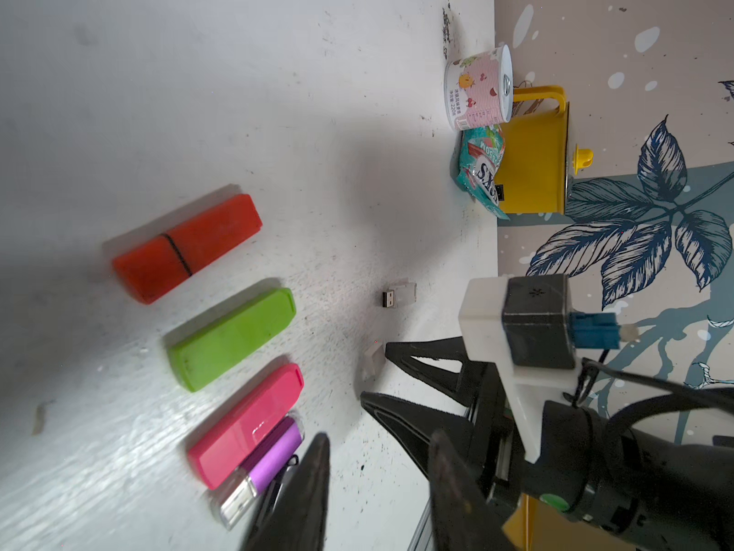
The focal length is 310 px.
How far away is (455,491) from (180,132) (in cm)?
14.1

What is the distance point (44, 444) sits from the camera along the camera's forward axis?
0.094 metres

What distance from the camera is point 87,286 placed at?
99 mm

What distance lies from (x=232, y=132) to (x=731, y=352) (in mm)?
829

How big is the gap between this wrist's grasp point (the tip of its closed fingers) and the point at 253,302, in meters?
0.082

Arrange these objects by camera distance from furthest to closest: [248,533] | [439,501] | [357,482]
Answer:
1. [357,482]
2. [248,533]
3. [439,501]

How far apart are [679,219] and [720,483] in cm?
58.5

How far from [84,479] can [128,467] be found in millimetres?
12

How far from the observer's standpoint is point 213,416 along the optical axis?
0.136 metres

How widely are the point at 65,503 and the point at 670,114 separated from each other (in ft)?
2.545

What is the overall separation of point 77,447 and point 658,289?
2.575 feet

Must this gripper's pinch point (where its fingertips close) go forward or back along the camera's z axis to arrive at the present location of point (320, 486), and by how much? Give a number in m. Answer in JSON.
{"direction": "back", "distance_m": 0.019}

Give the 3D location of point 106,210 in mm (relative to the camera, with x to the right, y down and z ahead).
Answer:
(-83, -19, 102)

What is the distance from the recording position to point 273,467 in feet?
0.510

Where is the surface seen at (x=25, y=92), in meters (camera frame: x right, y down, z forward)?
(-0.092, -0.047, 0.086)

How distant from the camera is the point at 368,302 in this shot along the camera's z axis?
0.771 ft

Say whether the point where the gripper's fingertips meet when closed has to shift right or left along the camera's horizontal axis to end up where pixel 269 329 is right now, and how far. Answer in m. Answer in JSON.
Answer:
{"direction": "left", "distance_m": 0.049}

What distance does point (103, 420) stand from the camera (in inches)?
4.12

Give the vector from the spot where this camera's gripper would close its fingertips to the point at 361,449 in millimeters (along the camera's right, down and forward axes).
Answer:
(-7, 74, 140)

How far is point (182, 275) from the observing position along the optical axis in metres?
0.115

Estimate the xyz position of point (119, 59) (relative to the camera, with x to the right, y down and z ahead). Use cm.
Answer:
(-8.0, -6.6, 10.2)

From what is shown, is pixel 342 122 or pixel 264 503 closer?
pixel 264 503

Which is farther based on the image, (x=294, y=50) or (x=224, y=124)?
(x=294, y=50)

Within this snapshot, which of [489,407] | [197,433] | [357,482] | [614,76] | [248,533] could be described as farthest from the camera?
[614,76]

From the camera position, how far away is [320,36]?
17.9 centimetres

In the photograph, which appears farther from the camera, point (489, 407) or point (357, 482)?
point (357, 482)

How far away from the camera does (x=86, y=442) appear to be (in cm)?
10.1
